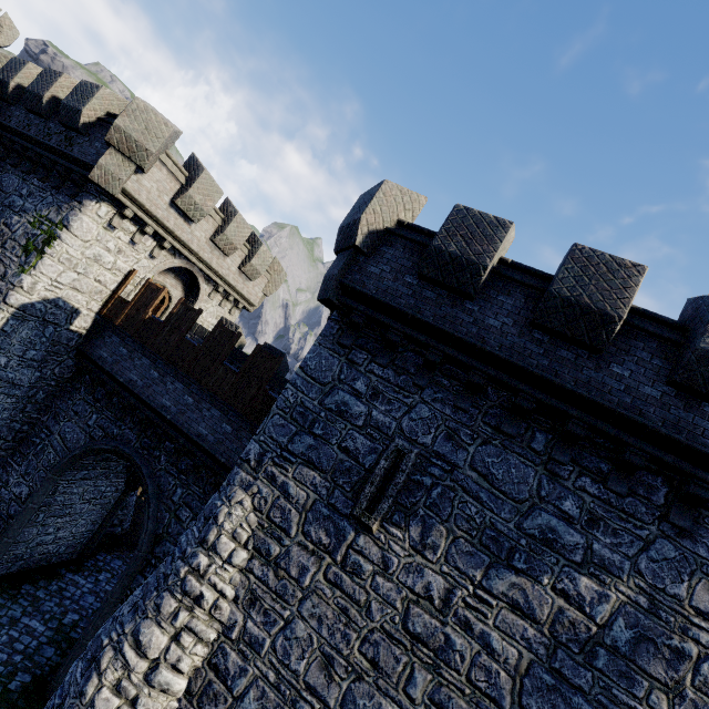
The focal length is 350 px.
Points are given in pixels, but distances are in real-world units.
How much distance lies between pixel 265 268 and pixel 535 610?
18.4 metres

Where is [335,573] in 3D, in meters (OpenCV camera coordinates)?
(-0.39, 4.39, 7.12)

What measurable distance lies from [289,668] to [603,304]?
9.10 m

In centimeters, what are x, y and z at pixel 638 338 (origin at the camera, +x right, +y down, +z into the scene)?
(542, -31, 676)

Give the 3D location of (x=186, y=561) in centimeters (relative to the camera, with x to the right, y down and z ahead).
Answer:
(-360, 443, 761)

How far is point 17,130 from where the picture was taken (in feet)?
45.2

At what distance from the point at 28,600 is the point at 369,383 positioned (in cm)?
1561

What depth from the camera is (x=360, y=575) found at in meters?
7.01

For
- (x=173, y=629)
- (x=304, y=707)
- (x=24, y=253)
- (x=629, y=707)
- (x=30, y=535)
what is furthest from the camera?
(x=30, y=535)

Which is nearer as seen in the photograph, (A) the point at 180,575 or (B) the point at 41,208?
(A) the point at 180,575

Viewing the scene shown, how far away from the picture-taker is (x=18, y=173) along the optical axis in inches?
543

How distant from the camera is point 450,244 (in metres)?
7.65

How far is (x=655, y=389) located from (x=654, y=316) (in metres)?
1.46

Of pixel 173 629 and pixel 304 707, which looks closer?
pixel 304 707

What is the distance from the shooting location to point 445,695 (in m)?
6.16

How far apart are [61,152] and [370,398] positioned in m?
14.4

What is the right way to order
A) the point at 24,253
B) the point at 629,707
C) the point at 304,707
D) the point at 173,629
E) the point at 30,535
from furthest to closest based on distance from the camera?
the point at 30,535 → the point at 24,253 → the point at 173,629 → the point at 304,707 → the point at 629,707

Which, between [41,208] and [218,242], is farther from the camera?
[218,242]

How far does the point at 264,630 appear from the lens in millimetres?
7086

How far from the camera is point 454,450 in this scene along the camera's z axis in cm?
732

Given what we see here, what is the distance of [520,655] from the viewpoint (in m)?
6.11

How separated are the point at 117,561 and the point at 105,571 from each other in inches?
39.2

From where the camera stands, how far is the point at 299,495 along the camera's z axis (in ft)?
25.4
